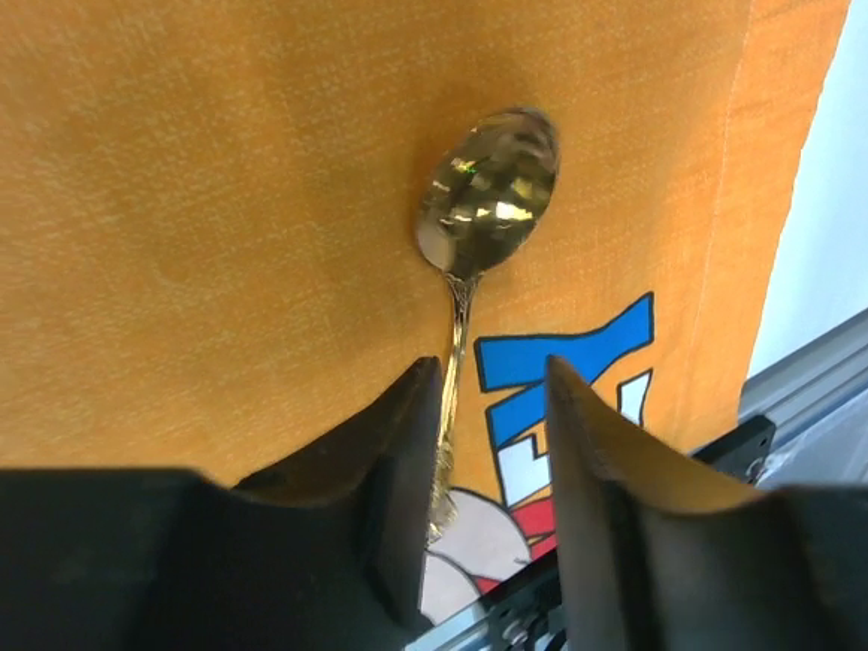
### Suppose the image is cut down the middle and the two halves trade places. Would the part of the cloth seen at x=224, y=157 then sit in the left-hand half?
no

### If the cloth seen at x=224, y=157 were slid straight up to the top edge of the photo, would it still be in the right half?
no

